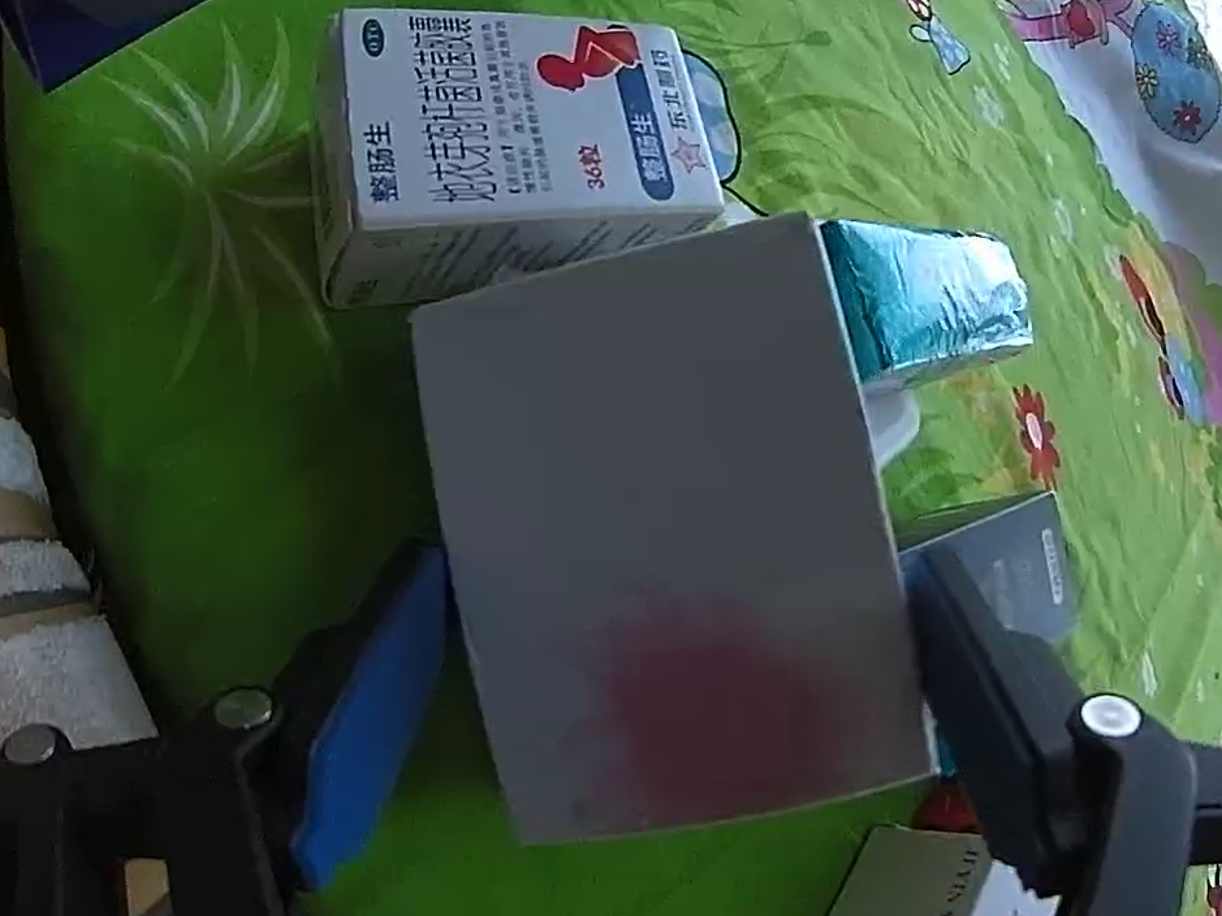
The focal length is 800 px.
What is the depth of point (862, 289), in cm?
14.6
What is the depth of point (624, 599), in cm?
10.9
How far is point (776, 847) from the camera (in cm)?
15.5
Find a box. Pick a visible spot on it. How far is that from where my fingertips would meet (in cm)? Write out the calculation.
Where the fingertips would meet: pixel (688, 560), depth: about 12.9 cm
Box: pixel (651, 450), depth: about 11.2 cm
Ahead = object depth - fingertip depth = 11.2 - 12.9 = -1.7 cm
Right of the fingertips: about -0.5 cm
Down from the fingertips: about -2.1 cm
Total distance = sqrt(ahead^2 + right^2 + down^2) = sqrt((-1.7)^2 + (-0.5)^2 + (-2.1)^2) = 2.7 cm
